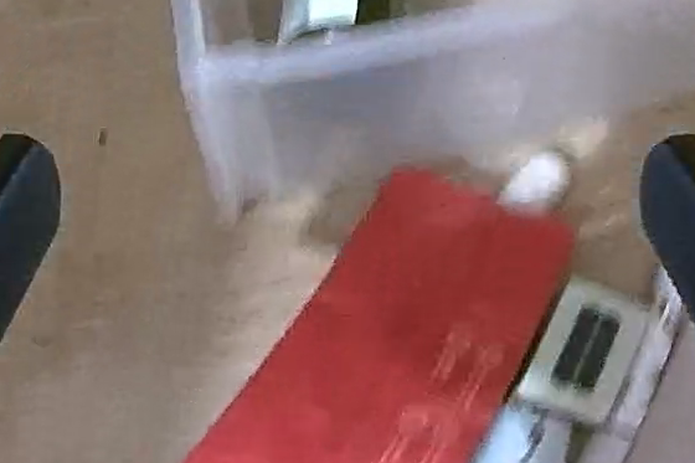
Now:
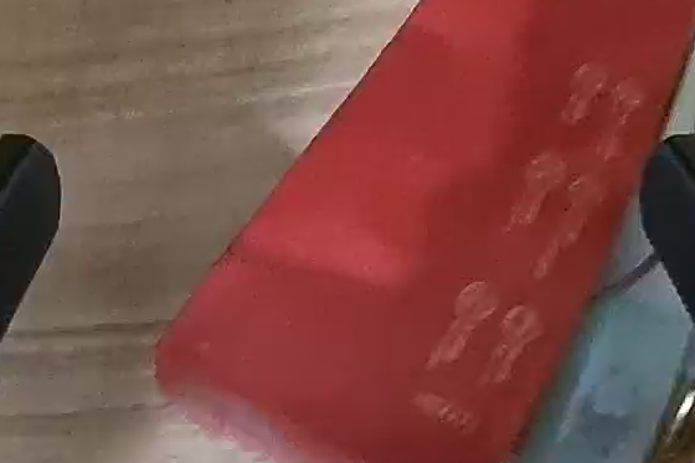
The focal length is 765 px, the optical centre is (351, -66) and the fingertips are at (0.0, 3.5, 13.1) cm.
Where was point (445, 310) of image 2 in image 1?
out of view
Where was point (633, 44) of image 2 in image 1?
[499, 307]
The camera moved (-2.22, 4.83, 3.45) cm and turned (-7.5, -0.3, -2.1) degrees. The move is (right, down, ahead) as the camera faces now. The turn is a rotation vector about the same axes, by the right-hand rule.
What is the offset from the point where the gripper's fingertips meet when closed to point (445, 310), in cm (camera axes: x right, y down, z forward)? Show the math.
Same point in image 1: out of view, so can't triangulate
Depth by eye ≈ 10.7 cm
Right of the camera ≈ 1.4 cm
Down from the camera ≈ 5.8 cm
From the fingertips = (right, down, depth) − fingertips = (1.4, 5.8, 10.7) − (0.0, 3.5, 13.1) = (1.4, 2.3, -2.4) cm
Between the fingers? maybe
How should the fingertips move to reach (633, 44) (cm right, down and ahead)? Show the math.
Same point in image 1: (499, 307)
Lens distortion: too large to triangulate
Depth by eye ≈ 14.5 cm
Right of the camera ≈ 5.7 cm
Down from the camera ≈ 2.2 cm
From the fingertips = (right, down, depth) − fingertips = (5.7, 2.2, 14.5) − (0.0, 3.5, 13.1) = (5.7, -1.3, 1.4) cm
Between the fingers? no
